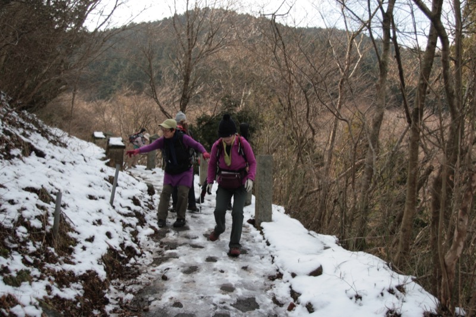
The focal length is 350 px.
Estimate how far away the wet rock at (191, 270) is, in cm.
415.6
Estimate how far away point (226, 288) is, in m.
3.734
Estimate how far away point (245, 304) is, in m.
3.420
